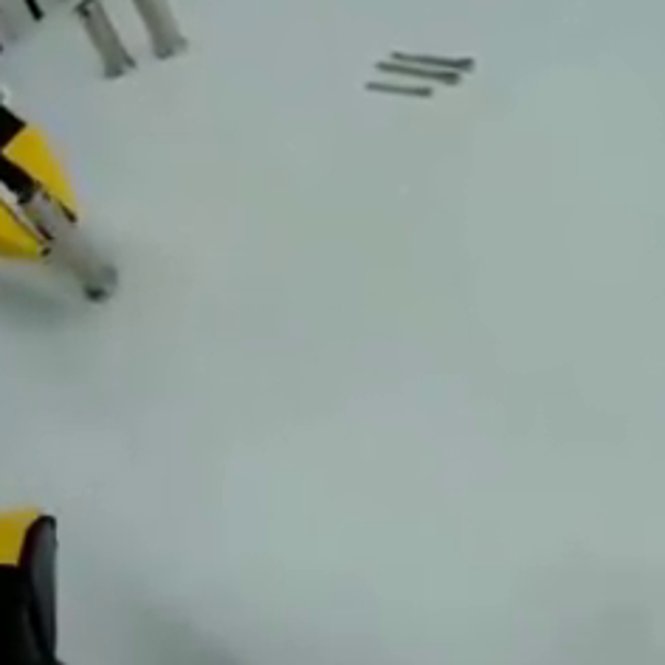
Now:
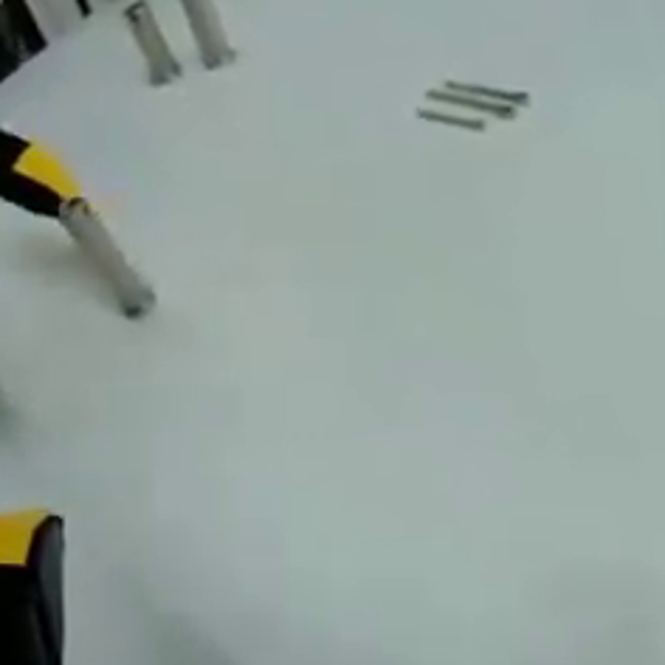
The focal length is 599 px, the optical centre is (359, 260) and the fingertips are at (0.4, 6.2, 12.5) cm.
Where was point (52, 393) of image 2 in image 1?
[20, 384]
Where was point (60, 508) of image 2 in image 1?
[51, 507]
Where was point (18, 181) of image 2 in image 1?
[3, 165]
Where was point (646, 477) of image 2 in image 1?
[630, 463]
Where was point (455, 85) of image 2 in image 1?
[402, 56]
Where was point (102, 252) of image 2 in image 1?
[64, 239]
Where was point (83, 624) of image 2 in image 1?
[73, 616]
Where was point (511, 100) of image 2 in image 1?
[456, 66]
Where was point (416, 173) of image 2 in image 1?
[369, 149]
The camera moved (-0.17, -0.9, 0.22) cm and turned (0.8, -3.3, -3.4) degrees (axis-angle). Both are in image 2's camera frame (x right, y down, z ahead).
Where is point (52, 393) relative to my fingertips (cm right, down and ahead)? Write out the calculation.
Same point in image 1: (20, 384)
Lens distortion: large, but it mostly cancels out here
With the camera's turn undone = (20, 384) rotated by (-0.8, 3.3, 3.4) degrees = (57, 370)
Disparity in y = 370 - 393 = -23 px
Pixels from centre = 370 - 260 = 110 px
Depth = (focal length · move down - pixels from centre · move ahead) / disparity = (599 · (-0.9) - 110 · 0.22) / (-23) = (-539.1 - 24.2) / (-23) = -563.3 / (-23) = 24.5 cm
Right of the camera ≈ -14.1 cm
Down from the camera ≈ 6.1 cm
Offset = (right, down, depth) - fingertips = (-14.1, 6.1, 24.5) - (0.4, 6.2, 12.5) = (-14.5, -0.1, 12.0) cm
Between the fingers? no
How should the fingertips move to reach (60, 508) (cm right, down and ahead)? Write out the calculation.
Same point in image 1: (51, 507)
Lens distortion: too large to triangulate
Depth by eye ≈ 19.4 cm
Right of the camera ≈ -11.4 cm
Down from the camera ≈ 9.5 cm
Offset = (right, down, depth) - fingertips = (-11.4, 9.5, 19.4) - (0.4, 6.2, 12.5) = (-11.8, 3.3, 6.9) cm
Between the fingers? no
